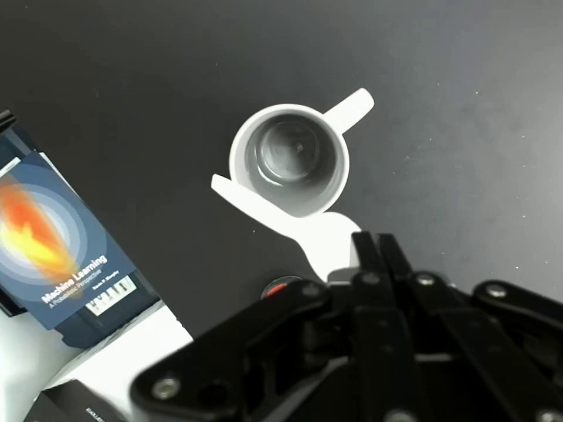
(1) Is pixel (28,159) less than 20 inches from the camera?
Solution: Nope
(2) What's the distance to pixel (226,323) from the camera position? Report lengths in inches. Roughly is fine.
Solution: 4 inches
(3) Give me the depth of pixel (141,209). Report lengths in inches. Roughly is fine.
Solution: 18 inches
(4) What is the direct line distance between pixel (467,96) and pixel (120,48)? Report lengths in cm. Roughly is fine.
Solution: 33 centimeters
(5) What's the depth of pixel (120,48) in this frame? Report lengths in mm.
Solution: 410 millimeters
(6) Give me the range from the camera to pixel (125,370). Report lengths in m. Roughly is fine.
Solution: 0.73 meters
